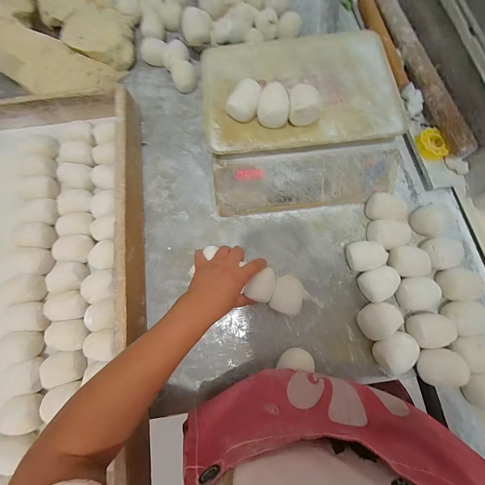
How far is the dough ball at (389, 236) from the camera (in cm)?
44.3
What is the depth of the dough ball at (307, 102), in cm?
39.8
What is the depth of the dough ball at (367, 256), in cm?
43.5
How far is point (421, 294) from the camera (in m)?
0.40
